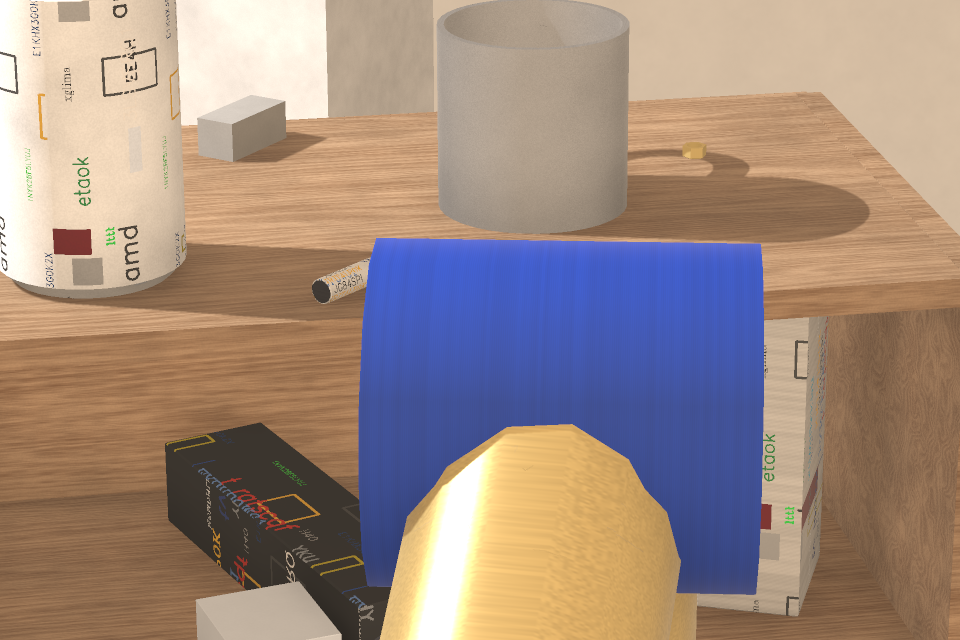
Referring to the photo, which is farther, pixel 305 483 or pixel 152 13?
pixel 305 483

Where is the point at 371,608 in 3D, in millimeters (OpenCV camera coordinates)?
(-46, 122, 1289)

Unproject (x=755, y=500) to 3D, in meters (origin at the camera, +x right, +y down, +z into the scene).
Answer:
(0.075, 0.049, 0.828)

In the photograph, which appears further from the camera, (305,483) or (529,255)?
(305,483)

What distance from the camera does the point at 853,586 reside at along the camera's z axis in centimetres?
139.7

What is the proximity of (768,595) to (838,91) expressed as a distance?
3092mm

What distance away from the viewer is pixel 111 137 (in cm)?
119.7

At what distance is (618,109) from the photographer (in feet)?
4.258

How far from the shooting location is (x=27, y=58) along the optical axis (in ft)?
3.892

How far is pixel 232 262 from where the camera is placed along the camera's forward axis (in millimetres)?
1264

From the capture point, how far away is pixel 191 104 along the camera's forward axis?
10.304 feet

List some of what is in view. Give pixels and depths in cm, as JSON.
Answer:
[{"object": "mug", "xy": [532, 115], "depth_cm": 127.7}, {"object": "block", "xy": [241, 128], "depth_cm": 139.0}]

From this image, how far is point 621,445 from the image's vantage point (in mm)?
826

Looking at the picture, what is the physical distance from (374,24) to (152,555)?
1778mm

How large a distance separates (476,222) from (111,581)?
255 mm

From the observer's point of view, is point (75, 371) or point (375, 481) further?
point (75, 371)

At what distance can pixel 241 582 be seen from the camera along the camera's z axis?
139.8cm

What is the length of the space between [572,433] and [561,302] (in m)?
0.038
